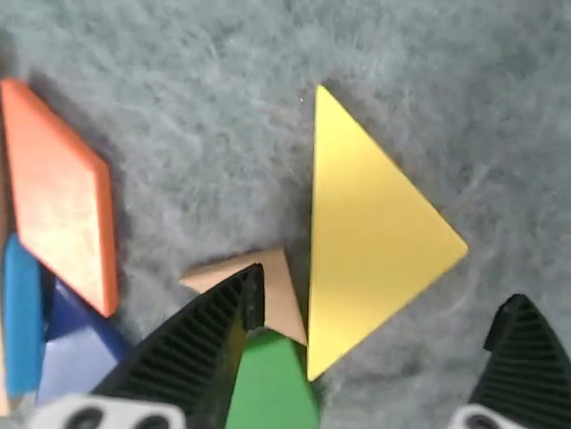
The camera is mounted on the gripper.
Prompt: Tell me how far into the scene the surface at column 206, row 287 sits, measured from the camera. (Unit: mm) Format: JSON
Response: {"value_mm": 132}

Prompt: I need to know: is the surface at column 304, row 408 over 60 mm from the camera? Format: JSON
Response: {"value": true}

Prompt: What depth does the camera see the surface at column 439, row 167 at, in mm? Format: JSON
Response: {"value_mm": 131}

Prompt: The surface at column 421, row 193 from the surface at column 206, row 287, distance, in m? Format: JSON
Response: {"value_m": 0.08}

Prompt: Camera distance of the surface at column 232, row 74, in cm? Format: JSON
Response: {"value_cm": 12}

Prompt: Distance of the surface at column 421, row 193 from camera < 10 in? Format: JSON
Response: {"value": true}

